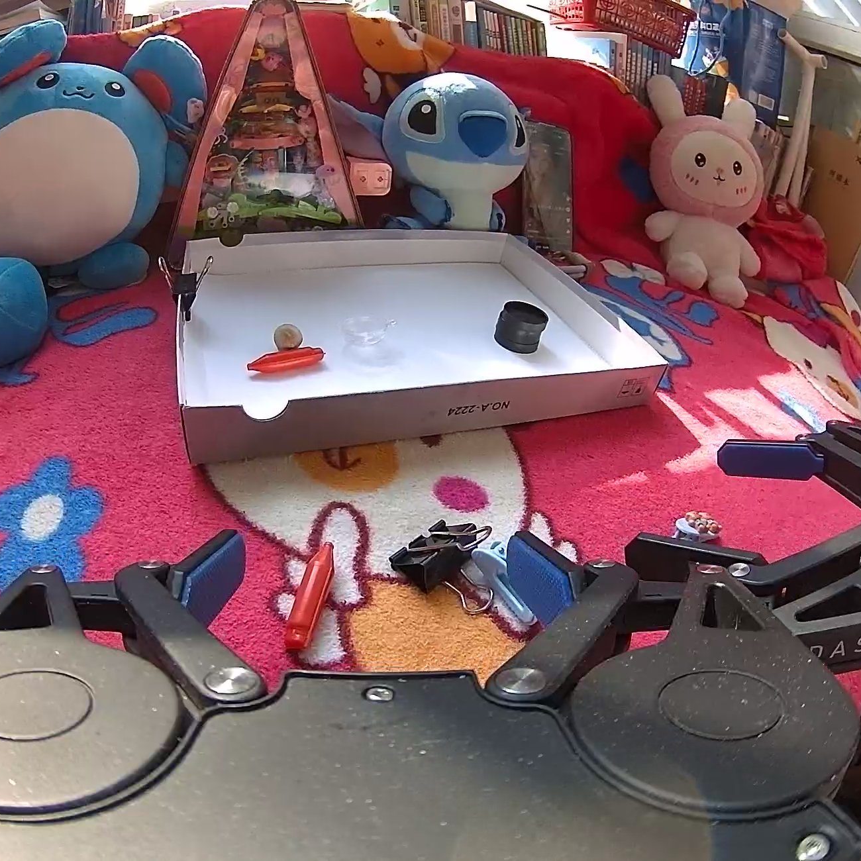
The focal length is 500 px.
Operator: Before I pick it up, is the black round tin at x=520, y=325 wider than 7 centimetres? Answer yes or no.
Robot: no
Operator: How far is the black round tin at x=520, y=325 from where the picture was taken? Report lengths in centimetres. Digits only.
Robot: 32.8
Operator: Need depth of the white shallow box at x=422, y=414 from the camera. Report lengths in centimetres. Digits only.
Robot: 24.6
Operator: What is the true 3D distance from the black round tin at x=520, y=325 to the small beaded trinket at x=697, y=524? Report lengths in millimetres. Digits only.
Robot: 178
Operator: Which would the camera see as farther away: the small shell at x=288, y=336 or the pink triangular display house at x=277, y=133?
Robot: pink triangular display house
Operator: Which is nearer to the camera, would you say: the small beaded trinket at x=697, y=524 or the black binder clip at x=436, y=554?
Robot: black binder clip
